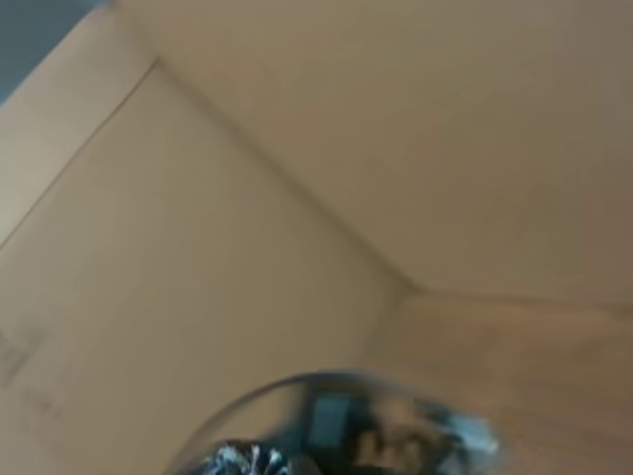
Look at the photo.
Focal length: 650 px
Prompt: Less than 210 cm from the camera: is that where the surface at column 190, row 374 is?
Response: Yes

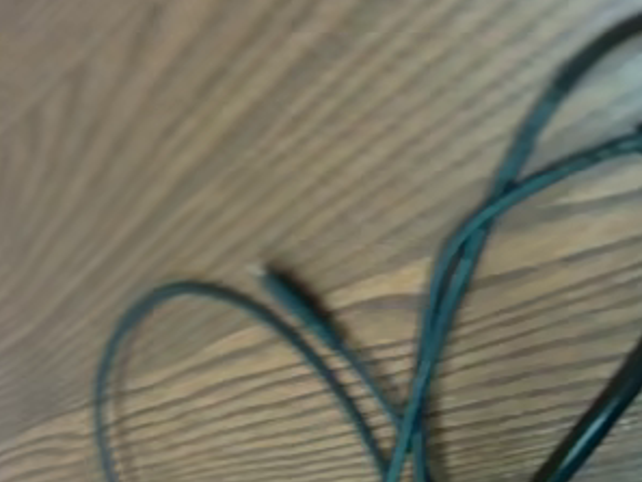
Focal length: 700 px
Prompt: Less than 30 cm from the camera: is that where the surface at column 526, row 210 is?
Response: Yes

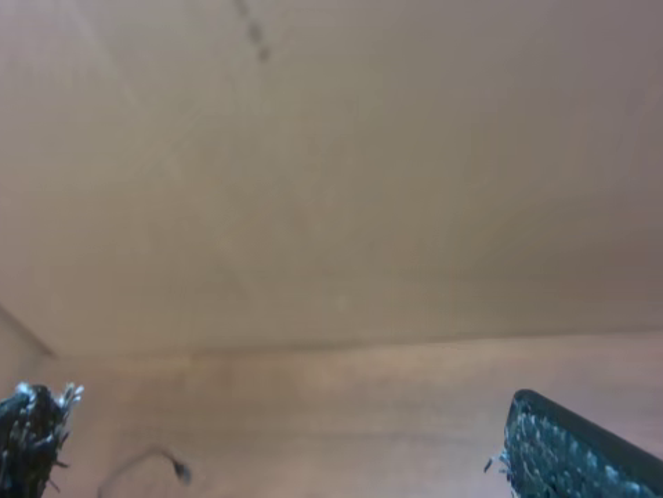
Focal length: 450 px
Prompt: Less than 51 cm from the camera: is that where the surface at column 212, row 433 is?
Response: No

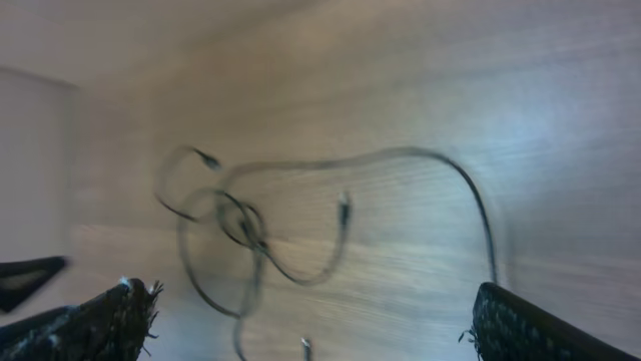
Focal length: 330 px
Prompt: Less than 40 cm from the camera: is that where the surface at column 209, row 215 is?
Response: No

